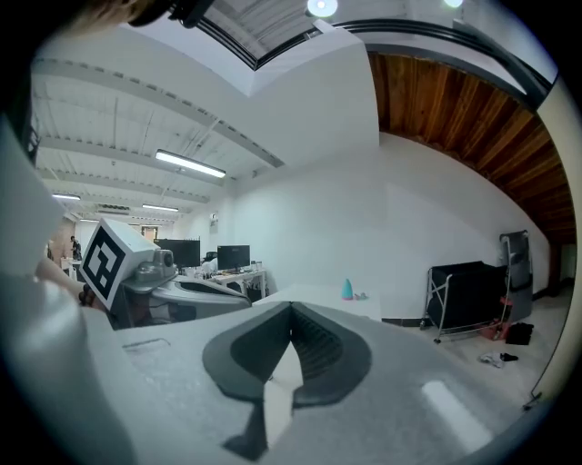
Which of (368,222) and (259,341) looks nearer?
(259,341)

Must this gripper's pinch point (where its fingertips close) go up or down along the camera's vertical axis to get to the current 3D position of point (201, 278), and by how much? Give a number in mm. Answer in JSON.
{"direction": "down", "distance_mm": 508}

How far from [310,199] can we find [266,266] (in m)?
1.430

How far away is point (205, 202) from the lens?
388.9 cm

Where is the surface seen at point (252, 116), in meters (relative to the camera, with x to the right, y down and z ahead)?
(-0.443, -1.299, 1.242)

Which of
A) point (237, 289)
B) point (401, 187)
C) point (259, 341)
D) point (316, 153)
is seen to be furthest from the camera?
point (237, 289)

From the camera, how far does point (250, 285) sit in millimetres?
2407

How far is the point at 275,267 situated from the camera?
7.810ft

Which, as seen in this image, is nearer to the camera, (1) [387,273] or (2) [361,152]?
(1) [387,273]

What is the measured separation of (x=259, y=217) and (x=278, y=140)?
4.771ft

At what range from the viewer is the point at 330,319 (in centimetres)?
7.6

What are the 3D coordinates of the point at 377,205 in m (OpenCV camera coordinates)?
(1.112, -0.346, 1.598)

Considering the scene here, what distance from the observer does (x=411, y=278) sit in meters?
1.324

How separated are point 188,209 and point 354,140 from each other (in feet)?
18.499

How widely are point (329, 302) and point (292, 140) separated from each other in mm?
1937

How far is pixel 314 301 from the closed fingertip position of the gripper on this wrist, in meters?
0.895

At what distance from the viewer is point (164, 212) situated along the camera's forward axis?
415.9cm

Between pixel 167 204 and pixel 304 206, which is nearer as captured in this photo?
pixel 304 206

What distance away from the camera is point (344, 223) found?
1.825m

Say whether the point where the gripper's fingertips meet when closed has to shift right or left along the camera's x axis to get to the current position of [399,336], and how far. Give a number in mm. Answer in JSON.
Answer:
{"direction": "right", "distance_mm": 63}

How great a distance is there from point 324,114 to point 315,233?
1553 millimetres

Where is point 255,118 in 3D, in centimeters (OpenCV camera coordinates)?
(-40.6, -129.3, 127.1)

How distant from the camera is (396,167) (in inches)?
57.58

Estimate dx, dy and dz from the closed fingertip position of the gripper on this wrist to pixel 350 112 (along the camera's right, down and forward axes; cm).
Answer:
(64.3, -136.0, 103.6)

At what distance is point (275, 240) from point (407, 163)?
235.3cm

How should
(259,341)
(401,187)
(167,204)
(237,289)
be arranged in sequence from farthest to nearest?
(167,204) > (237,289) > (401,187) > (259,341)

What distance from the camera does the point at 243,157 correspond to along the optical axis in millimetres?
2395
